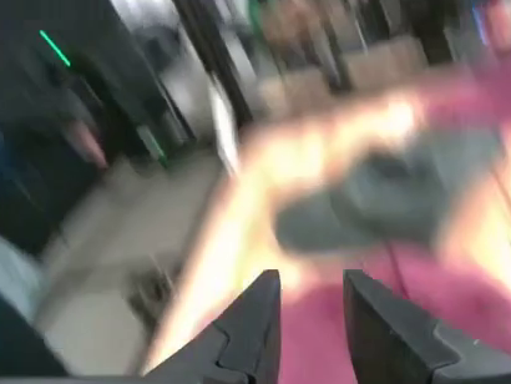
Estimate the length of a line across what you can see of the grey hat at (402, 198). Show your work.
Actual size ≈ 26.0 cm
Endpoints: (283, 247), (499, 159)
Apparent size = √((499 − 283)² + (247 − 159)²) = 233 px
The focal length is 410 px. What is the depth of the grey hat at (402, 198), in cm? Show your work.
Distance = focal length × actual size / apparent size = 410 × 26.0 / 233 = 45.8 cm
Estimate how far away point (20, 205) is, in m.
2.621
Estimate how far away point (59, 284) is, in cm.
221.8
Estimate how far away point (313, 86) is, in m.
0.769
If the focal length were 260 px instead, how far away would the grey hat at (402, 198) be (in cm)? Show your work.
Distance = focal length × actual size / apparent size = 260 × 26.0 / 233 = 29.0 cm
